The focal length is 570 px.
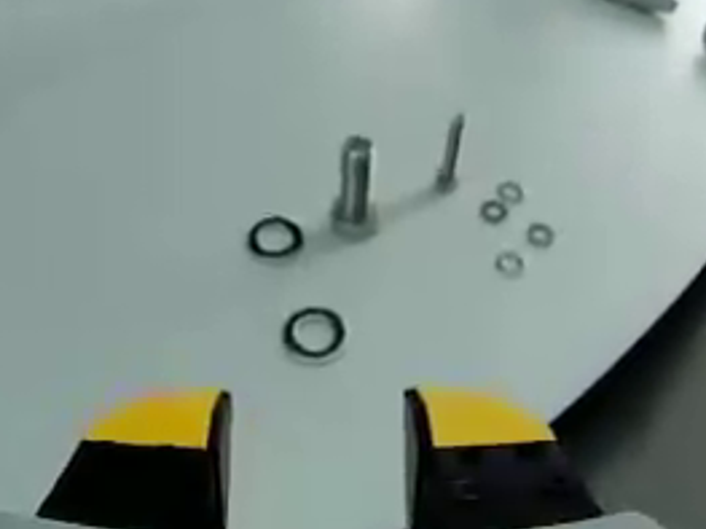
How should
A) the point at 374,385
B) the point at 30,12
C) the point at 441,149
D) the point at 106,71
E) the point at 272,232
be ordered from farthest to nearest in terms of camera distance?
the point at 30,12
the point at 106,71
the point at 441,149
the point at 272,232
the point at 374,385

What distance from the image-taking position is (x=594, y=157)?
16.95 inches

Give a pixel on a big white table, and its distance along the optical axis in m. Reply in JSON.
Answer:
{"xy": [81, 73], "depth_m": 0.476}

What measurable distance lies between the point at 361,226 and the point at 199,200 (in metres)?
0.115

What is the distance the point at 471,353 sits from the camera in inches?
12.82

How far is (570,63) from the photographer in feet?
1.690

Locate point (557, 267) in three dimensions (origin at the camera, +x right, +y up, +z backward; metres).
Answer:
(0.136, -0.006, -0.364)

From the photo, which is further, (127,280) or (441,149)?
(441,149)

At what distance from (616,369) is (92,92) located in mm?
474

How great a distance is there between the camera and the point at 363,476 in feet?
0.918

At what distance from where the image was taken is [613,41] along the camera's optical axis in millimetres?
552

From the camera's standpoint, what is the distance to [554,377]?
1.036ft

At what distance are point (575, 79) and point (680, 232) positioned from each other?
0.197 m

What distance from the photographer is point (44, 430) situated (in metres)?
0.276

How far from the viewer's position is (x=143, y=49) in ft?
1.655

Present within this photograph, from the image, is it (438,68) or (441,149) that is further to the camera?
(438,68)

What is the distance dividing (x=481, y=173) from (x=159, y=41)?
13.49 inches

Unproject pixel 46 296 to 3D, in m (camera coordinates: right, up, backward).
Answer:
(-0.194, -0.029, -0.329)
